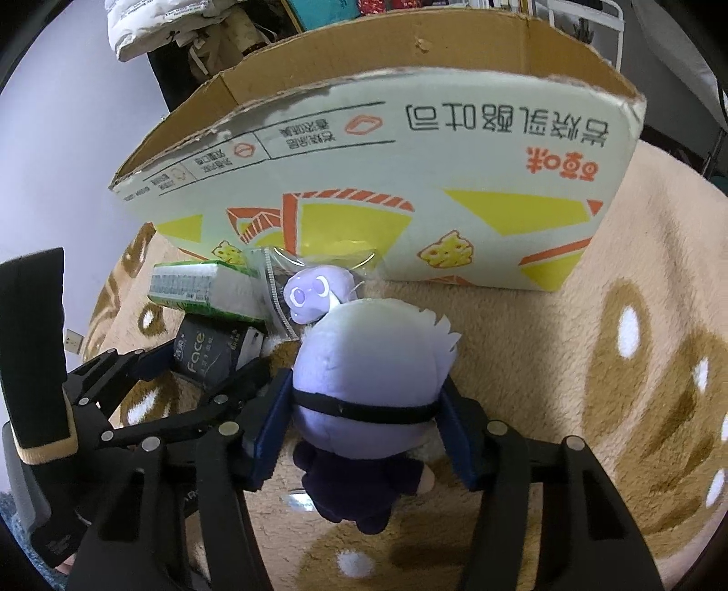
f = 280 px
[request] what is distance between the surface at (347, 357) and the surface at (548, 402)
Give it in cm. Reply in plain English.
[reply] 10.0 cm or so.
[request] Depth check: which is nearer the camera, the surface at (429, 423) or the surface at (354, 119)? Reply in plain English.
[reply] I'd say the surface at (354, 119).
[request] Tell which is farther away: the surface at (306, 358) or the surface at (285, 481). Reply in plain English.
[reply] Probably the surface at (285, 481).
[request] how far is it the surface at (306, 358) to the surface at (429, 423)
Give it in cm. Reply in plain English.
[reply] It comes to 5.4 cm.
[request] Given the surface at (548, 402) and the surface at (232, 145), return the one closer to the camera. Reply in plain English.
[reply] It looks like the surface at (232, 145) is nearer.
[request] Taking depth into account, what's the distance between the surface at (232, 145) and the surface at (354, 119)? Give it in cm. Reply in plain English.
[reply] Best guess: 4.3 cm.
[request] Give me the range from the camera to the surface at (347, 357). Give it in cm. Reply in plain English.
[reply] I'd estimate 9.5 cm.
